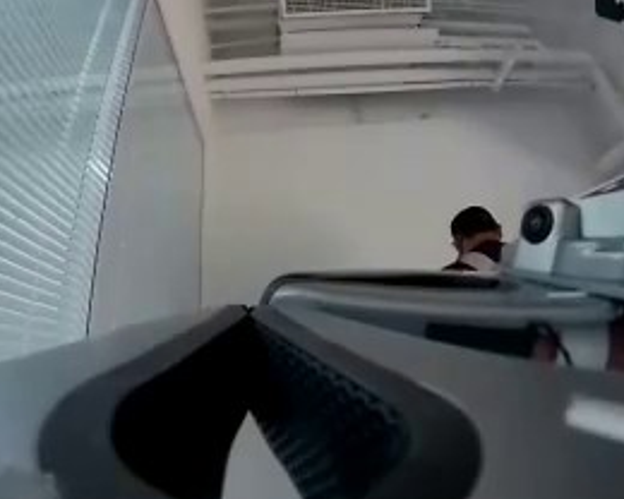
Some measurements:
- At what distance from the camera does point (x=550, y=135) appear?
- Roughly 2.33 meters.
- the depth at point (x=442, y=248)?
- Maybe 2.04 meters.
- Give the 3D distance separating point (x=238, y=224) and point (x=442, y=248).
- Estimated: 1.10 meters.
